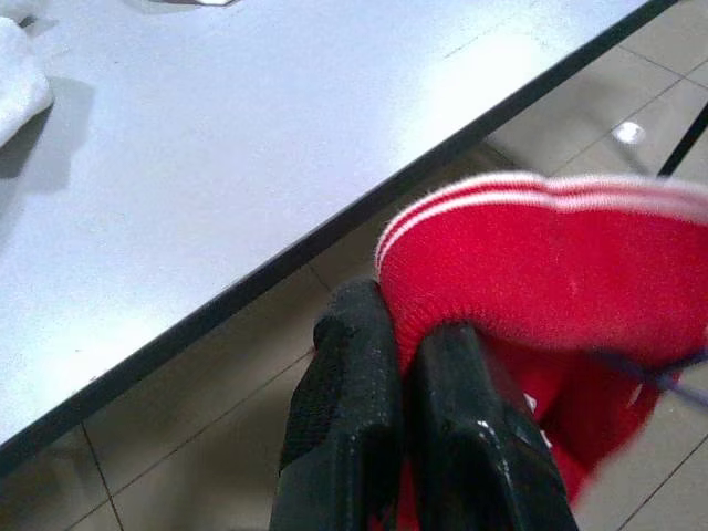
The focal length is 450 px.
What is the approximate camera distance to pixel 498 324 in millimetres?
74

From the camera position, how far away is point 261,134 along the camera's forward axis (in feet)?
0.724

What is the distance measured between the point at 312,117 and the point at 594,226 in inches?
6.48

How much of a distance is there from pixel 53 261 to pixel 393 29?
0.697ft

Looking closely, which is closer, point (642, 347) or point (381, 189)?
point (642, 347)

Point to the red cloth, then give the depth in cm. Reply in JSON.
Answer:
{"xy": [553, 267], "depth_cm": 8.3}

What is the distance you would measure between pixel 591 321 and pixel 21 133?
0.941ft

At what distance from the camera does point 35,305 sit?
183 millimetres

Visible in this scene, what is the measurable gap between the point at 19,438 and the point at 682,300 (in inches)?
7.93

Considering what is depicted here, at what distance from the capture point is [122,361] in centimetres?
16.6

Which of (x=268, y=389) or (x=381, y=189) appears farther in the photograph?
(x=268, y=389)

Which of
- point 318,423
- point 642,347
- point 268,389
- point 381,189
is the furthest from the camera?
point 268,389

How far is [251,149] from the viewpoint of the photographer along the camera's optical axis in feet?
0.709

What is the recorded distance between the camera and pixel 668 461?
30.71 inches

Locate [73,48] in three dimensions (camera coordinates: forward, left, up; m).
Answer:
(0.280, 0.182, 0.141)

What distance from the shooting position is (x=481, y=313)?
0.235 feet

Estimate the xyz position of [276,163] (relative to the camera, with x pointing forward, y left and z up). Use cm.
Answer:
(21.0, 4.0, 5.0)

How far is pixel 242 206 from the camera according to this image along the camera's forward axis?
19.8 centimetres
